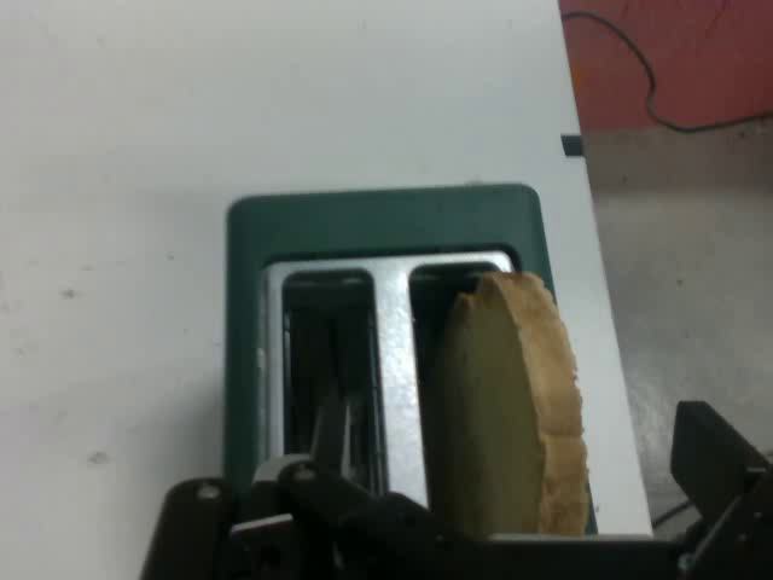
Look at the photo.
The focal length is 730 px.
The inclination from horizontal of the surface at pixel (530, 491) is 81°.
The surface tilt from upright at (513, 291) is 57°.
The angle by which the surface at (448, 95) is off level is 0°.
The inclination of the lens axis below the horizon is 65°.
